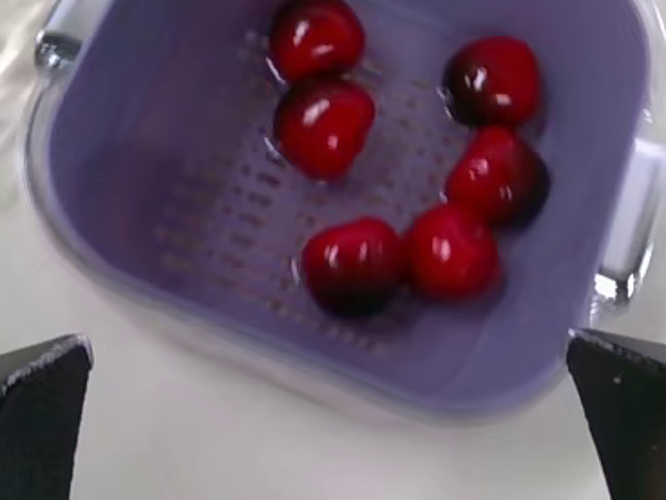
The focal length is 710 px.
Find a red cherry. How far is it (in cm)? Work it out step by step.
Position in the image: (315, 38)
Edges: (271, 42), (361, 23)
Size in pixels = sqrt((361 - 271)^2 + (42 - 23)^2) = 92 px
Physical size ≈ 3.0 cm
Depth = focal length * physical size / size in pixels = 710 * 3.0 / 92 = 23.2 cm
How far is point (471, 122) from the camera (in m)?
0.239
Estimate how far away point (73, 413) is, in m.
0.093
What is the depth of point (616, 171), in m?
0.188
